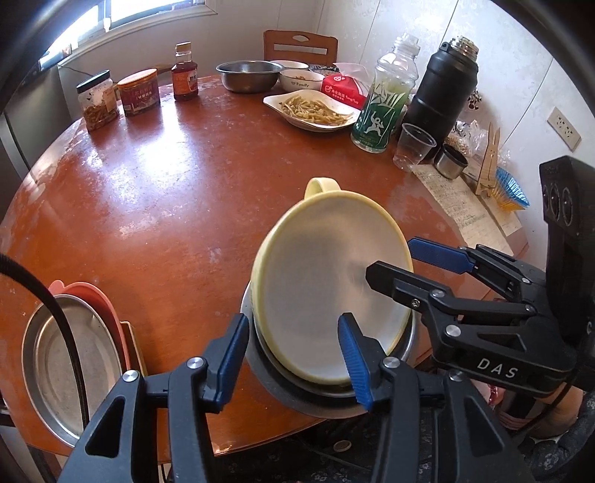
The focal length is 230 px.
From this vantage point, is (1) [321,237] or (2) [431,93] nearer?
(1) [321,237]

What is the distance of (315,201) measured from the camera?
0.119 m

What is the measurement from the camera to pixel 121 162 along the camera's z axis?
27.0 cm

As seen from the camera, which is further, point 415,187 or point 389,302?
point 415,187

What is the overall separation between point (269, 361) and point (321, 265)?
0.071 meters

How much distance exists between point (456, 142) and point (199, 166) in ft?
2.025

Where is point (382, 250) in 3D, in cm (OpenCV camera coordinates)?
(5.9, -0.6, 14.8)

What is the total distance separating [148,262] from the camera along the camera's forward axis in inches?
8.04

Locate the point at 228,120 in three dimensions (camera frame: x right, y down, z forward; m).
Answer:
(-0.125, -0.259, 0.354)

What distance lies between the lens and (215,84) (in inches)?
17.98

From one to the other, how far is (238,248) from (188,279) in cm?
6.1

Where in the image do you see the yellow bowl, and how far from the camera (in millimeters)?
[327, 294], 142 millimeters

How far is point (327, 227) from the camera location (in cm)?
13.3

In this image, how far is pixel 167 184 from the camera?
0.258 m

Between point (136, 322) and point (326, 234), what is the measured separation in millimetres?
190

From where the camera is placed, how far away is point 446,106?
0.281 m

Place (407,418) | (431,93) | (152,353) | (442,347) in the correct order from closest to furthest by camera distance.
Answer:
(407,418) → (442,347) → (152,353) → (431,93)

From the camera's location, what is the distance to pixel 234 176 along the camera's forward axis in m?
0.279

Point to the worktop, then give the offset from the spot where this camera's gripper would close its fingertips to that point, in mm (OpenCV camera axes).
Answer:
(167, 193), offset (-163, -119, 120)
